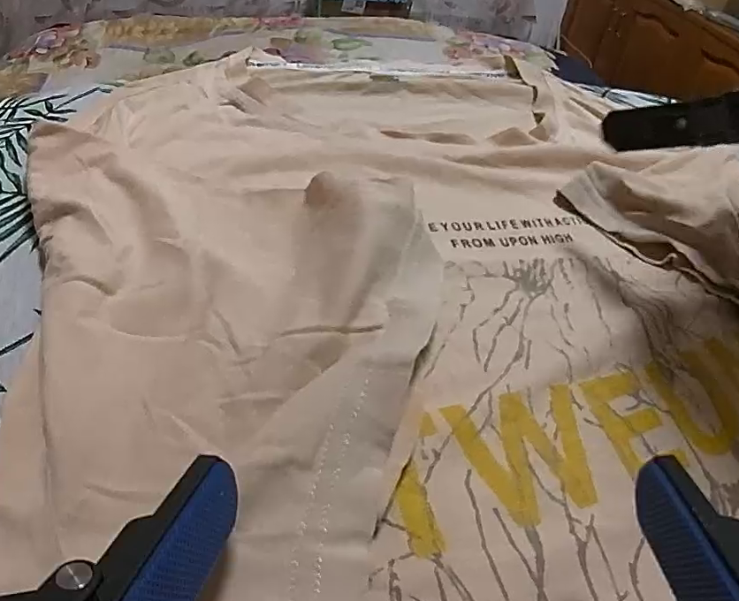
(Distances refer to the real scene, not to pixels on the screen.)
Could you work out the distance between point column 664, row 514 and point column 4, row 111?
40.3 cm
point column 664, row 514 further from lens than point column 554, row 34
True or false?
false
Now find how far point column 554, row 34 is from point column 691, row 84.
81.2 cm
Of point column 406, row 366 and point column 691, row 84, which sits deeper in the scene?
point column 691, row 84
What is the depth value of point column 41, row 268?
19.7 cm
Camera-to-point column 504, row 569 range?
13.1 cm
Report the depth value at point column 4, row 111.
29.2 cm
